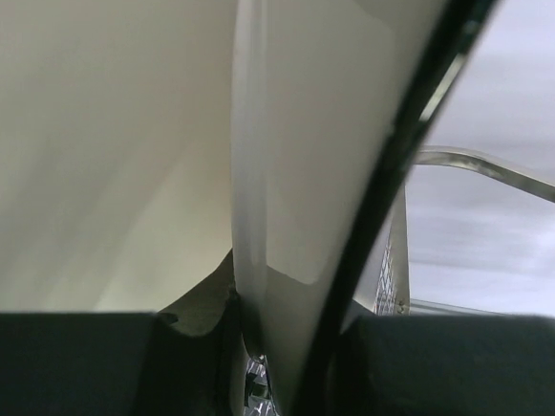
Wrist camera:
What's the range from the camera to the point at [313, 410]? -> 0.074 m.
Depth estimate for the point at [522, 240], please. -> 0.557 m.
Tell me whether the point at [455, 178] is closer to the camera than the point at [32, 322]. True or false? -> False.
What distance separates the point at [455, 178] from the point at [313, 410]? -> 0.473 m.
